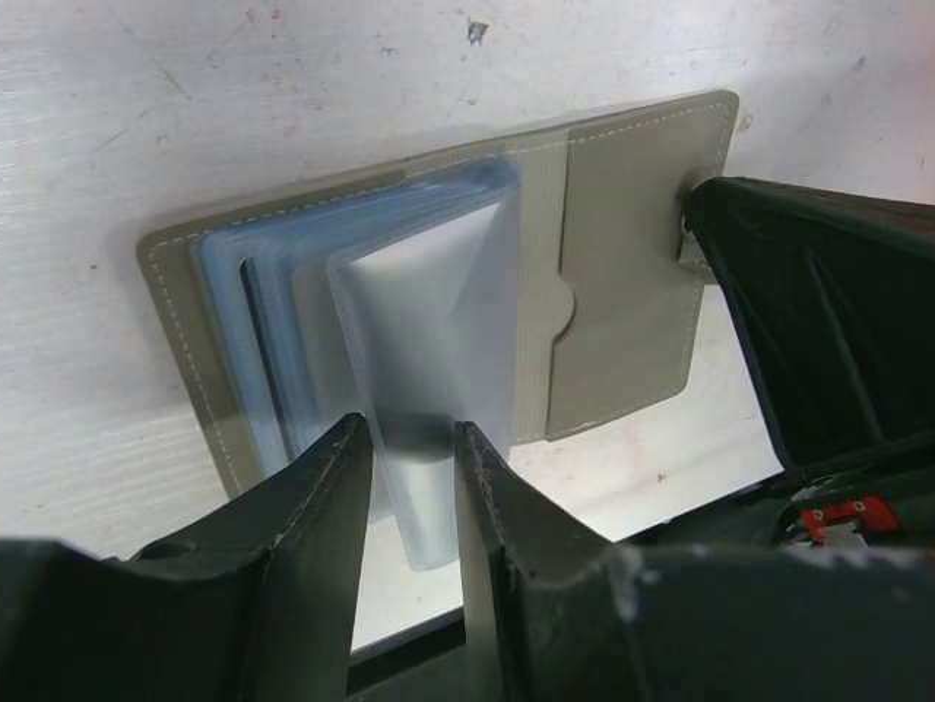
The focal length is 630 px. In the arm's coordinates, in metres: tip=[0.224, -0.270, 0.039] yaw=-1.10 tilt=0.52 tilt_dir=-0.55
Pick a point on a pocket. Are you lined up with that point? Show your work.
Pocket: at (431, 307)
Where the gripper would land: (401, 417)
Offset right in the picture ≈ 0.009 m
Offset up in the picture ≈ 0.027 m
Picture right, in the arm's axes = (cos(yaw), sin(yaw)) = (cos(-1.10), sin(-1.10)) = (0.454, -0.891)
Picture up, in the arm's axes = (-sin(yaw), cos(yaw)) = (0.891, 0.454)
Move = offset right · picture right + offset up · picture up = 0.009 · (0.454, -0.891) + 0.027 · (0.891, 0.454) = (0.028, 0.004) m
Target = tip + move = (0.224, -0.270) + (0.028, 0.004) = (0.252, -0.266) m
Length of the move = √(0.028² + 0.004²) = 0.028 m
Lined up (within 0.02 m)? 0.028 ≥ 0.02, so no
